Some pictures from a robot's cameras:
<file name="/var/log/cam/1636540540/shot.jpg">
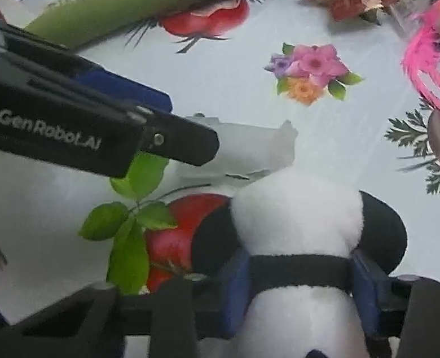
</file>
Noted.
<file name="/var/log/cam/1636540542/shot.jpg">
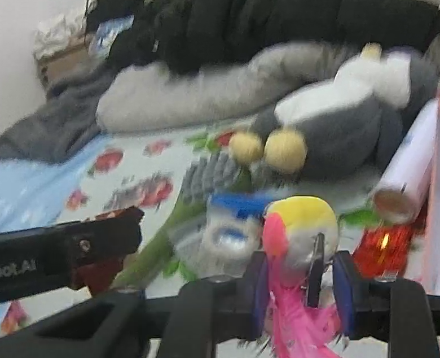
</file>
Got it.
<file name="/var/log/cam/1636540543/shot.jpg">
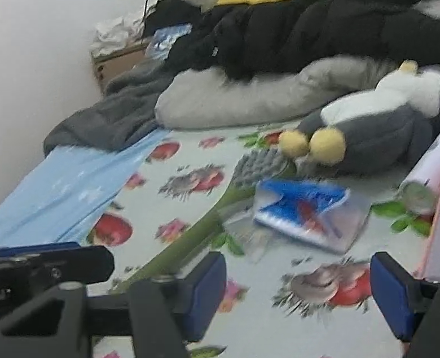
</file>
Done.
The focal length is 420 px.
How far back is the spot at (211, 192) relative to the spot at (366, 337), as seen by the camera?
336 mm

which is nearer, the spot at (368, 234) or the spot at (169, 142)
The spot at (368, 234)

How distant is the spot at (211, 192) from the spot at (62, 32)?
1527 mm

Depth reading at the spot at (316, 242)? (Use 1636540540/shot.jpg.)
140 mm

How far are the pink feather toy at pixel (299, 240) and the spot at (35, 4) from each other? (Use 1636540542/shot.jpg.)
2133 mm

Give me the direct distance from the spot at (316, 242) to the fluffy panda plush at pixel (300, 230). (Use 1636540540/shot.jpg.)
7 mm

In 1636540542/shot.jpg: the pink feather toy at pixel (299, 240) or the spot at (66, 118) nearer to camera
The pink feather toy at pixel (299, 240)

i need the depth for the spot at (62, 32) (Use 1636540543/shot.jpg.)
1833 mm

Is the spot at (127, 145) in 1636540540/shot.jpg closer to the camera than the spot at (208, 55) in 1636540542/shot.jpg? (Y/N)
Y

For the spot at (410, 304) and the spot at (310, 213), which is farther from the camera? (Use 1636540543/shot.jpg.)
The spot at (310, 213)

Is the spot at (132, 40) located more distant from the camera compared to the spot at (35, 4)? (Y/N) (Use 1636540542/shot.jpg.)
N

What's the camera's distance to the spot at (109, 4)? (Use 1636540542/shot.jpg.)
1879 mm

